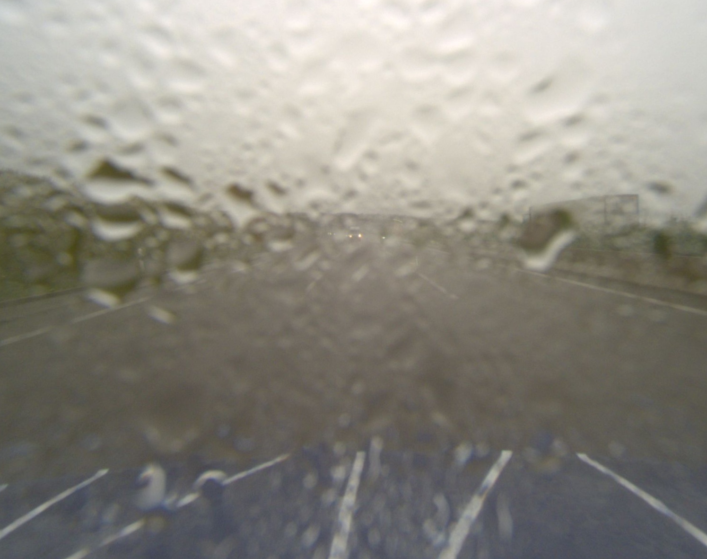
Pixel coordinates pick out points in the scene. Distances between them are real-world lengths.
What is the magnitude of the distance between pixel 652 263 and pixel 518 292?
10.5 ft

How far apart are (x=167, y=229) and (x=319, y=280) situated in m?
20.7

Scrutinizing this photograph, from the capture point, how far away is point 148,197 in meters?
55.8

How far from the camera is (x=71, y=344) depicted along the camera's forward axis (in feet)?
23.3

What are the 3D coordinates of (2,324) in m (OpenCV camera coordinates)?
(-6.98, 0.85, 8.86)

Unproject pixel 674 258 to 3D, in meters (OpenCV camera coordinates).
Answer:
(8.16, -0.56, 10.76)

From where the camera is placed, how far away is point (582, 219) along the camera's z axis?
34.9m

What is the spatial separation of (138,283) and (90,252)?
6.17 metres

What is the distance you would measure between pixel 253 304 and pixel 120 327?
2.97 meters

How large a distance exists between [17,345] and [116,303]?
4.07m

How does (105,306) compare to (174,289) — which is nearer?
(105,306)

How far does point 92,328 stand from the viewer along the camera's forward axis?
27.0 feet

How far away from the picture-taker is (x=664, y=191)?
29.1 m

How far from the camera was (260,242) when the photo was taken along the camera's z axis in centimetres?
5210

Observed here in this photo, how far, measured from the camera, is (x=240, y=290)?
12.9 metres

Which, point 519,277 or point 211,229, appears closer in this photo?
point 519,277

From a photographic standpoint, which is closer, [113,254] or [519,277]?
[519,277]

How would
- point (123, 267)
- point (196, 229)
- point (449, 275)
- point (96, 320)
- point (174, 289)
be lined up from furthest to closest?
point (196, 229) > point (123, 267) > point (449, 275) > point (174, 289) > point (96, 320)

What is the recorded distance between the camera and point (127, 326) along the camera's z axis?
27.0 feet

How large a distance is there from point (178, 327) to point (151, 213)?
2871 cm

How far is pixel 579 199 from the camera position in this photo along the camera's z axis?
116ft

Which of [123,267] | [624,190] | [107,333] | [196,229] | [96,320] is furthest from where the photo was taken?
[196,229]

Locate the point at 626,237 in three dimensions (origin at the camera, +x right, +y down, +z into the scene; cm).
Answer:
(827, -129, 1276)
